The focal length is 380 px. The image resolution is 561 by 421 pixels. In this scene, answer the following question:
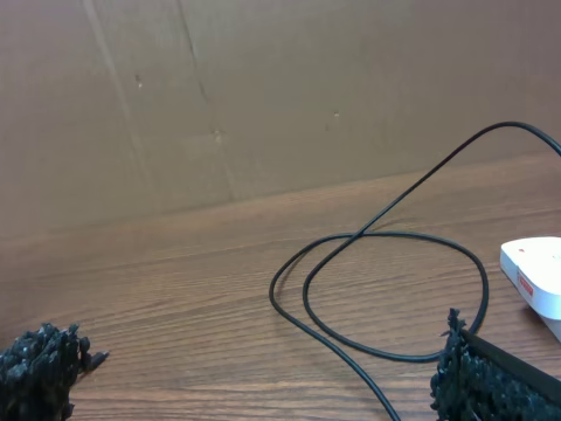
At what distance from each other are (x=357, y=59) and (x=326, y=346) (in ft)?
1.34

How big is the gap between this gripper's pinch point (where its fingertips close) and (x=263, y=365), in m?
0.25

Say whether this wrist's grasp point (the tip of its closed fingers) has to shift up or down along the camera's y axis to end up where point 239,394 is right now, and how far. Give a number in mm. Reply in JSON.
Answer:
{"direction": "down", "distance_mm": 114}

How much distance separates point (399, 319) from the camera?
34.0cm

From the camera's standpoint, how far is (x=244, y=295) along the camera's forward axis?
1.368 ft

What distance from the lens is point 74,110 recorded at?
24.08 inches

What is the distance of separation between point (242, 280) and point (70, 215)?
0.44 metres

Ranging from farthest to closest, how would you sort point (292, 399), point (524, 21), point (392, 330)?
1. point (524, 21)
2. point (392, 330)
3. point (292, 399)

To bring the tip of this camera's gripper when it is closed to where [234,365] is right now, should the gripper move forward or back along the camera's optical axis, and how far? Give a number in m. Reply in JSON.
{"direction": "forward", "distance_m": 0.237}

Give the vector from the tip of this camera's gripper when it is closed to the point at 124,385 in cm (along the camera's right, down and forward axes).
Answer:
(-13.6, 12.4, 24.1)

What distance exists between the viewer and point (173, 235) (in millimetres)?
590

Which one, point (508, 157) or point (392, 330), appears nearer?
point (392, 330)

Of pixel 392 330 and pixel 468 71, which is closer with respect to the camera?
pixel 392 330

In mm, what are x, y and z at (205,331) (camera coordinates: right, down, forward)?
(-76, 121, 378)

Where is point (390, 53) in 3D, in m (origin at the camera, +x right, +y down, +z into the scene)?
(0.155, -0.222, 0.540)

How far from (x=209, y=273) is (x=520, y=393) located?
1.392 feet

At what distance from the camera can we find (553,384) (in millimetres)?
68

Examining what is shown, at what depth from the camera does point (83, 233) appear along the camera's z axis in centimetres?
67.5

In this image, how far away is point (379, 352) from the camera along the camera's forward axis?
1.024 ft

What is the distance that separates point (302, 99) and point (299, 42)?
8.0cm

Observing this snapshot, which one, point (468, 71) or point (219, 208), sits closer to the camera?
point (468, 71)

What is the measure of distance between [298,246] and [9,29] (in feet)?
1.83

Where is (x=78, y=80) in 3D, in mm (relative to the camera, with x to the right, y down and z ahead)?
(-325, -210, 589)

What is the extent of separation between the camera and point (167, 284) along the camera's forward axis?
1.527ft

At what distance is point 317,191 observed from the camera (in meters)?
0.62

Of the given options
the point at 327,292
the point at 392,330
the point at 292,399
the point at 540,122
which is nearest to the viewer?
the point at 292,399

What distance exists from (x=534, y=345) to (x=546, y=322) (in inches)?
0.84
